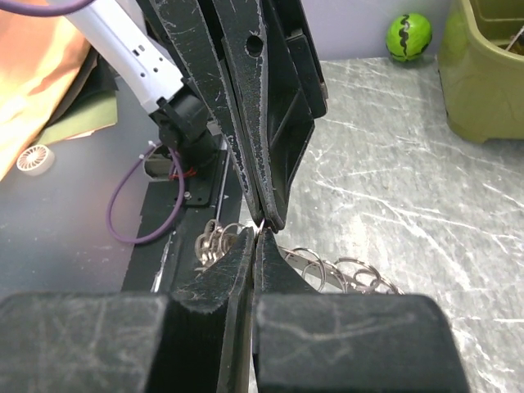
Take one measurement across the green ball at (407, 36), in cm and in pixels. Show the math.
Actual span ≈ 7.7 cm
Opposite edges: (393, 22), (422, 51)
Apparent span = √((422 - 393)² + (51 - 22)²) = 41 px
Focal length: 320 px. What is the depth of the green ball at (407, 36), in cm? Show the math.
Depth = focal length × actual span / apparent span = 320 × 7.7 / 41 = 60.1 cm
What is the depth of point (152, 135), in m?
0.62
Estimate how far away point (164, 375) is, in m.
0.03
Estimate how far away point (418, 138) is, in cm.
53.5
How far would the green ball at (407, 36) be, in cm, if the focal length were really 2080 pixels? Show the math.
Depth = focal length × actual span / apparent span = 2080 × 7.7 / 41 = 390.6 cm
